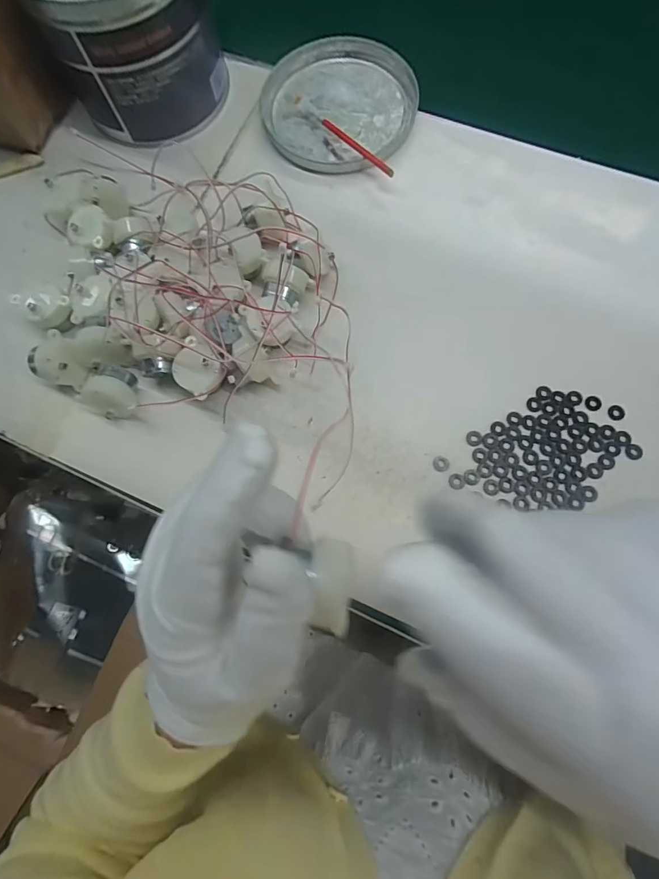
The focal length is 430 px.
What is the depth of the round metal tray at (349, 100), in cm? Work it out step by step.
Endpoints: (259, 102), (419, 102)
Real size ≈ 13.8 cm
Size in pixels = 419 - 259 = 160 px
Distance from the camera = focal length × real size / size in pixels = 430 × 13.8 / 160 = 37.1 cm
